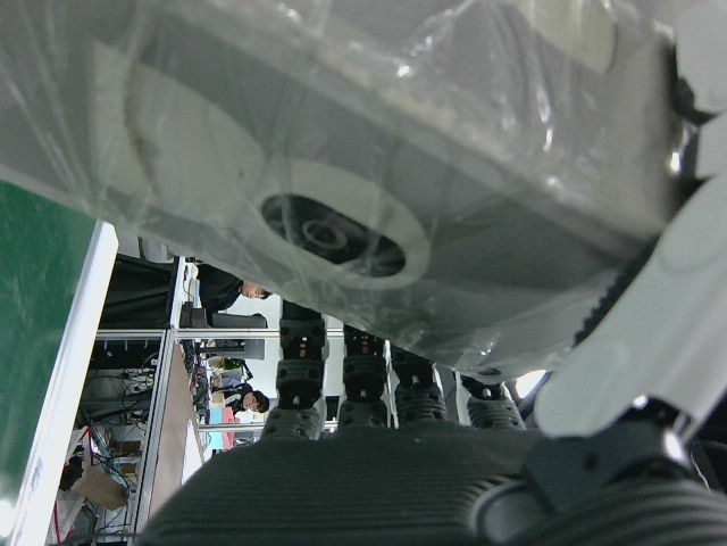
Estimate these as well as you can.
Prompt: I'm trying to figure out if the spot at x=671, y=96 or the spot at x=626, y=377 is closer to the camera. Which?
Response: the spot at x=626, y=377

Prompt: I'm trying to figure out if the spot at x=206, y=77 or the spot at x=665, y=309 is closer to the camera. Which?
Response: the spot at x=665, y=309

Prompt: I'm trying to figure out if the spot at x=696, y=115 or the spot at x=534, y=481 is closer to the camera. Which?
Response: the spot at x=534, y=481

